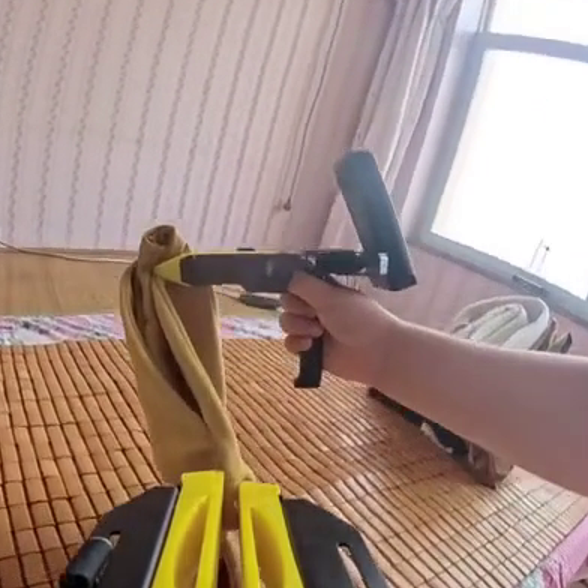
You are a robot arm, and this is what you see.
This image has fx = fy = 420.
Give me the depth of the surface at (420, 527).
0.60 m

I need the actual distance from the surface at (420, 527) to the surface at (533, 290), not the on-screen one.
1.82 m

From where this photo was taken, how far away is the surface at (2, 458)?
0.47 m

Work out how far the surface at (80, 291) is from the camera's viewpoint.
1.32 m

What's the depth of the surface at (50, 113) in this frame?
1.78 m

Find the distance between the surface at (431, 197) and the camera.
2.65 m

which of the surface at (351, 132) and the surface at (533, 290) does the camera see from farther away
the surface at (351, 132)

